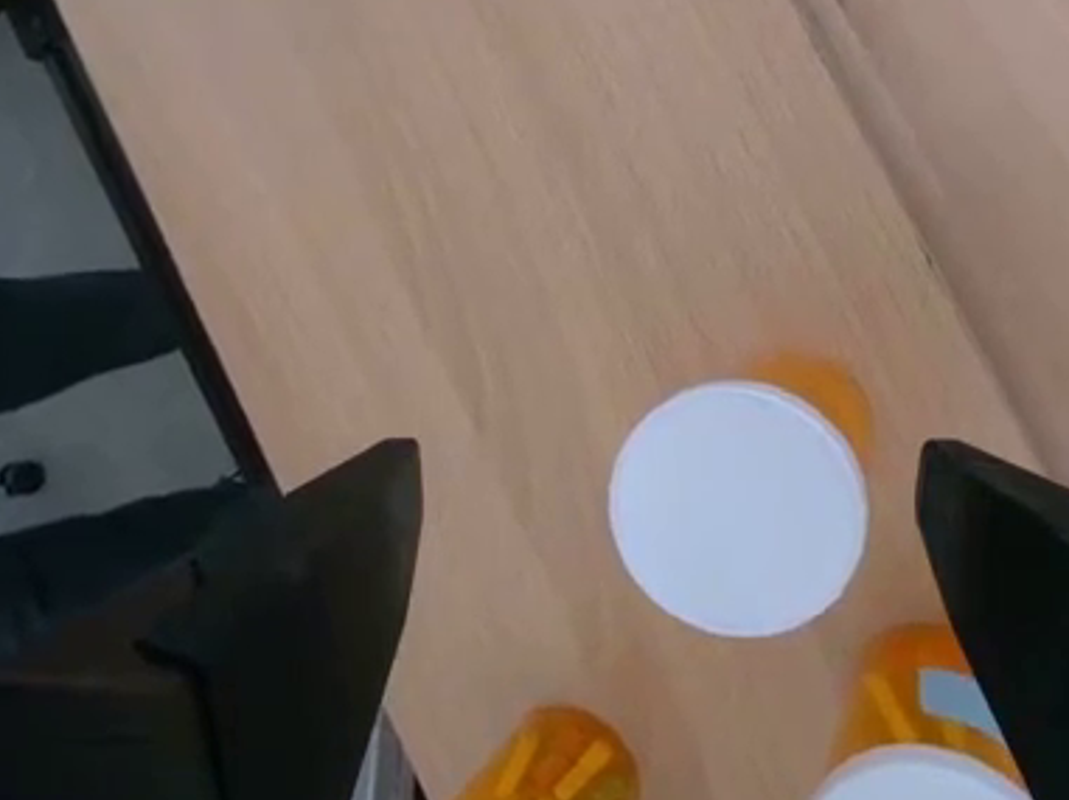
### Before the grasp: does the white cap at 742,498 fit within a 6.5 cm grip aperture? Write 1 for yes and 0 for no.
1

